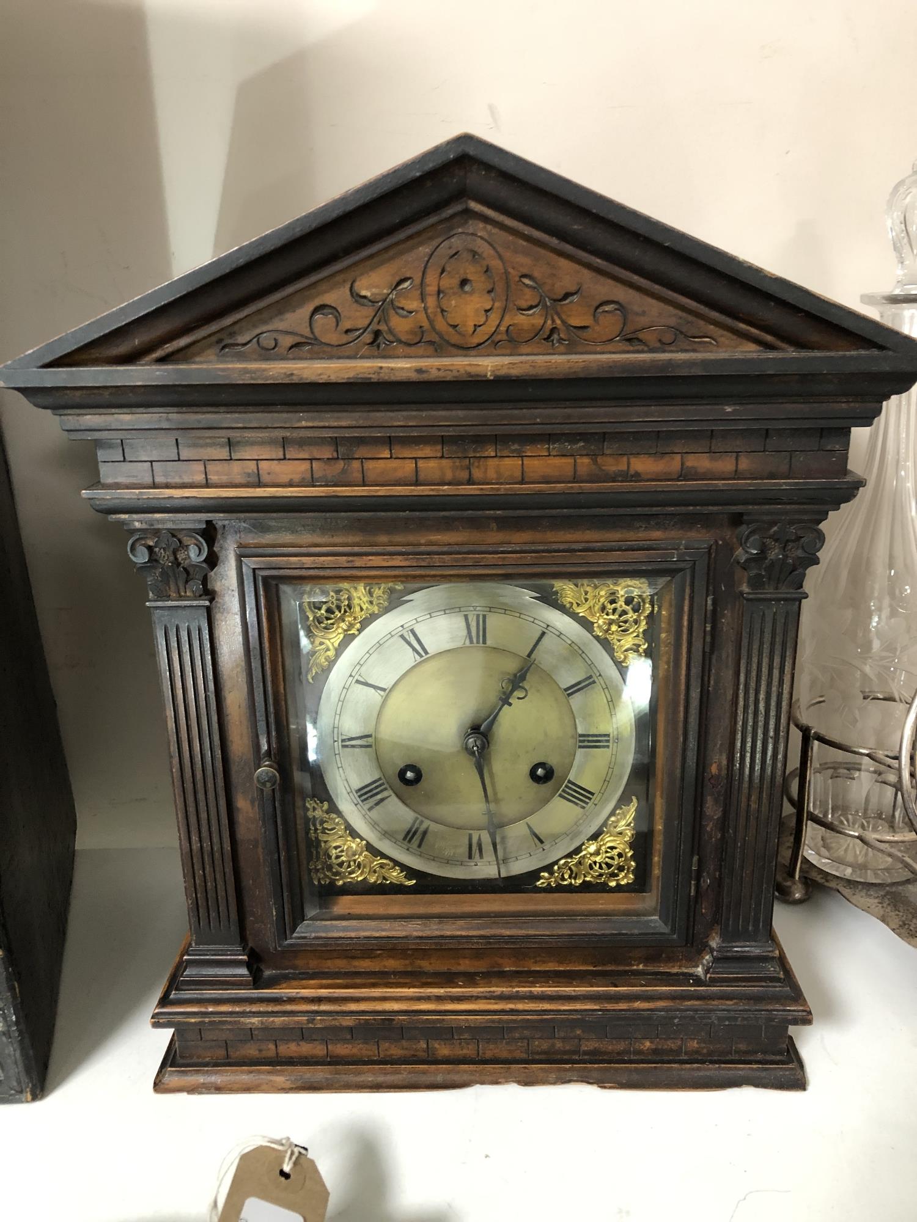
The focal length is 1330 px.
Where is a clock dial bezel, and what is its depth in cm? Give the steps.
Location: (444, 635)
Opposite edges: (319, 706), (632, 750)
Apparent size = sqrt((632 - 319)^2 + (750 - 706)^2) = 316 px
Physical size ≈ 15.1 cm
Distance from the camera = focal length * physical size / apparent size = 1330 * 15.1 / 316 = 63.6 cm
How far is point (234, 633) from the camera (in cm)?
61.4
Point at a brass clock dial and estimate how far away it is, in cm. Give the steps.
Location: (475, 731)
Opposite edges: (319, 723), (632, 740)
Apparent size = sqrt((632 - 319)^2 + (740 - 723)^2) = 313 px
Physical size ≈ 15.0 cm
Distance from the camera = focal length * physical size / apparent size = 1330 * 15.0 / 313 = 63.7 cm
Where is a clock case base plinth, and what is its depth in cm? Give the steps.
Location: (490, 1037)
Opposite edges: (167, 1052), (808, 1023)
Apparent size = sqrt((808 - 167)^2 + (1052 - 1023)^2) = 642 px
Physical size ≈ 32.1 cm
Distance from the camera = focal length * physical size / apparent size = 1330 * 32.1 / 642 = 66.5 cm
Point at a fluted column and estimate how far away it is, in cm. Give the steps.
Location: (193, 750)
Opposite edges: (167, 530), (219, 985)
Apparent size = sqrt((219 - 167)^2 + (985 - 530)^2) = 458 px
Physical size ≈ 21.6 cm
Distance from the camera = focal length * physical size / apparent size = 1330 * 21.6 / 458 = 62.7 cm
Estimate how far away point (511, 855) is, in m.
0.652
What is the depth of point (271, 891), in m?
0.649
